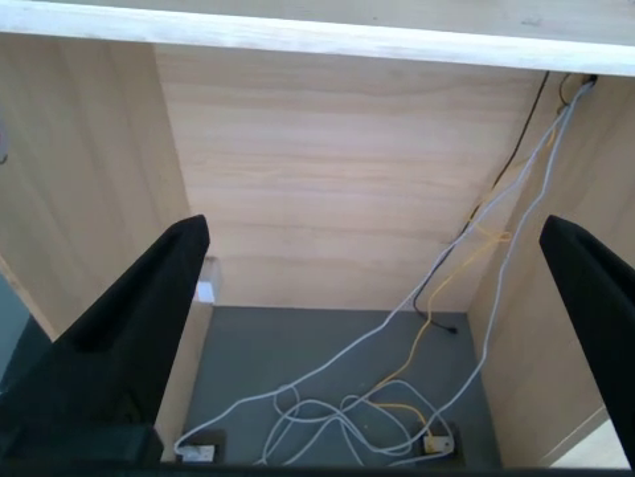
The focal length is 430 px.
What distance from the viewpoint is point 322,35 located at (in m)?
0.241

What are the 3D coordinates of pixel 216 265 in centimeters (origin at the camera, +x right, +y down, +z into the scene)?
(-24.9, 7.1, 110.1)

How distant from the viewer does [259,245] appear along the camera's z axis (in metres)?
1.073

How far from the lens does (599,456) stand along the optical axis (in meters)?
0.753

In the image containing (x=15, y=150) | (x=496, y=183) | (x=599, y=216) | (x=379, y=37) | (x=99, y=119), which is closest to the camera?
(x=379, y=37)

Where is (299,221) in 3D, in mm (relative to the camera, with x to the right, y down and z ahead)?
(-38, -35, 1012)

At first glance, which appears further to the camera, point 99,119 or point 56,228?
point 99,119

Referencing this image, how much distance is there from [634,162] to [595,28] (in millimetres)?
461

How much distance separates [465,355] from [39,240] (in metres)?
1.014

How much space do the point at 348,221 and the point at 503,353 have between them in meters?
0.486

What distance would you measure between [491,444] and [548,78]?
32.76 inches

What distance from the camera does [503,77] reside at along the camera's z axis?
2.511 ft

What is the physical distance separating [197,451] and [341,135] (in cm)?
77.8

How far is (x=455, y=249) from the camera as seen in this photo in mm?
1061

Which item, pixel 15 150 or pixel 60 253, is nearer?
pixel 15 150

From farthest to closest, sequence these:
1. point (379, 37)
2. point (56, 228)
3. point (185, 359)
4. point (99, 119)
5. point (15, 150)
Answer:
point (185, 359)
point (99, 119)
point (56, 228)
point (15, 150)
point (379, 37)

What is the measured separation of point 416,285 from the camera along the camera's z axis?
3.855 feet

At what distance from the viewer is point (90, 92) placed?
57.2 cm

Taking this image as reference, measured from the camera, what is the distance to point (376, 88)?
783 mm

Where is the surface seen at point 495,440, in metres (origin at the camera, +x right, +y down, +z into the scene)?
(0.437, 0.496, 1.021)

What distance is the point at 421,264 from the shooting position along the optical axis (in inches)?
43.82

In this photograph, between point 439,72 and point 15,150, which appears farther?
point 439,72

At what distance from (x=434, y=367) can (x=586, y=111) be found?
2.339 feet
